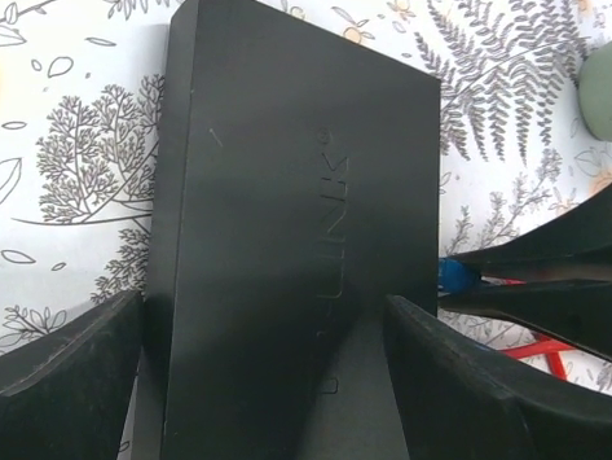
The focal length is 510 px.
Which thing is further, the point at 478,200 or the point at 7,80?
the point at 478,200

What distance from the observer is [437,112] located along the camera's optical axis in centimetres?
18.8

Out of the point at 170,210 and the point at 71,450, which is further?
the point at 170,210

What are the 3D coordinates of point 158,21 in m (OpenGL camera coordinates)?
(-0.048, 0.067, -0.162)

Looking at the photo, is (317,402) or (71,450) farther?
(317,402)

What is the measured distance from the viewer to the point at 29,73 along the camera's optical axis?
14.0 cm

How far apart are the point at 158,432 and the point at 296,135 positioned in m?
0.09

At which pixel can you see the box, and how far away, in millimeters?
(291, 253), 147 millimeters

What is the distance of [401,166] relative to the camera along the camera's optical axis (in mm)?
175

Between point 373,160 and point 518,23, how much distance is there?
15.4 centimetres

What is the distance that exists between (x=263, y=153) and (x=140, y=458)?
3.50 inches

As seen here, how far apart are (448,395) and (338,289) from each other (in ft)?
0.20

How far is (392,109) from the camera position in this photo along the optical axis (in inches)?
6.88

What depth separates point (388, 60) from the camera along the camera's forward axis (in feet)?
0.58

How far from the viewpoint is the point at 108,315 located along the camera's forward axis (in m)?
0.12

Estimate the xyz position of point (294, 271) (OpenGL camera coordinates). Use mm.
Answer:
(-4, -12, -147)

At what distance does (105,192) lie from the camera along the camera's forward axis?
0.15 m

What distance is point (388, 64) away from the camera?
6.91 inches
